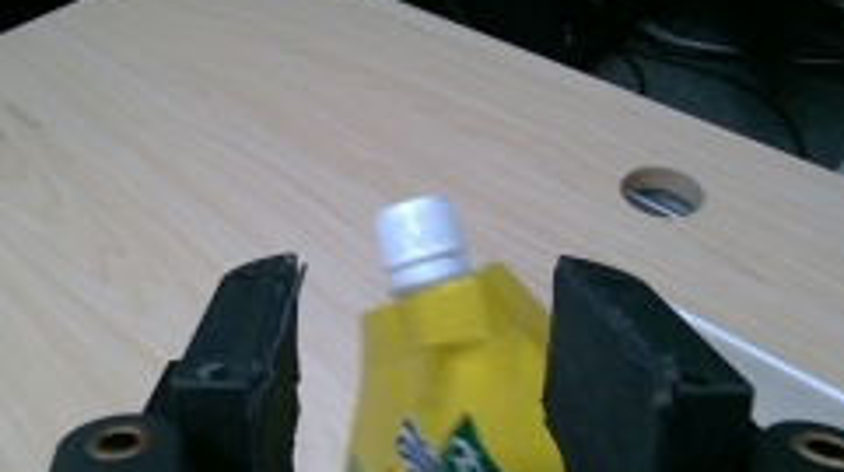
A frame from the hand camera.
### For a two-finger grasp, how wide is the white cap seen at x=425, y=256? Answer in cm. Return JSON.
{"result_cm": 1.8}

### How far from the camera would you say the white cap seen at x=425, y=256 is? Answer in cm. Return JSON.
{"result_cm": 17.5}

